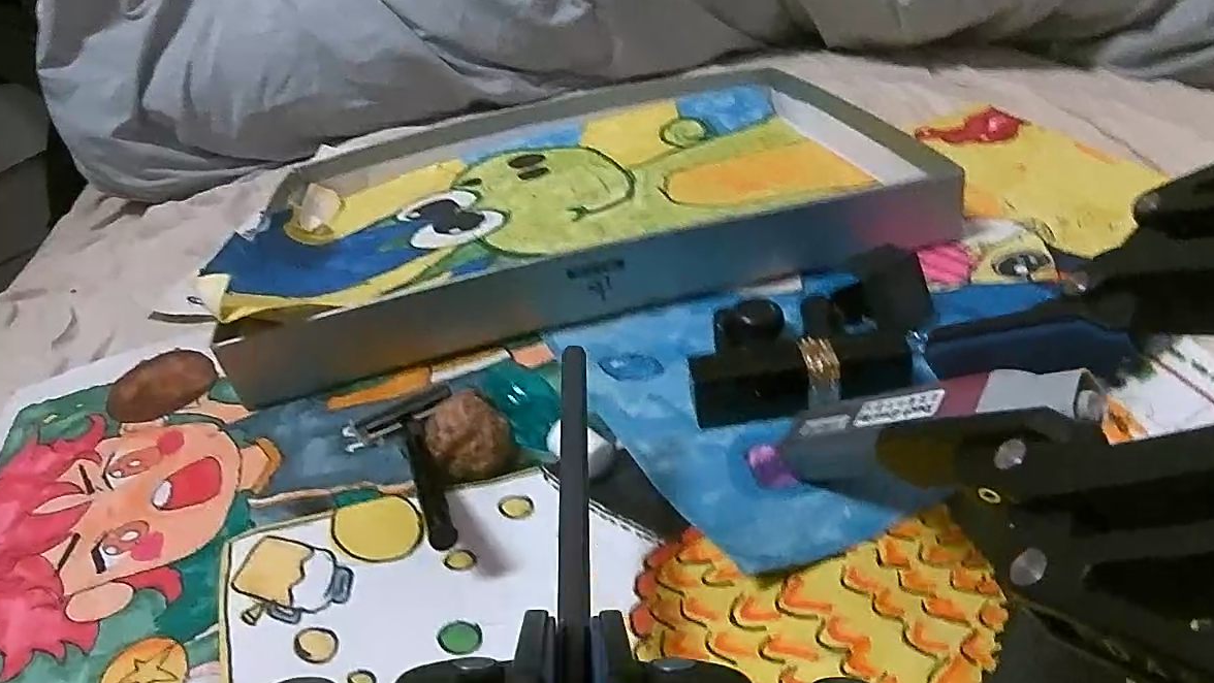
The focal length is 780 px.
The real width of the walnut seen at (470,435) is roughly 2.8 centimetres.
The photo places the walnut seen at (470,435) at a depth of 25.5 centimetres.
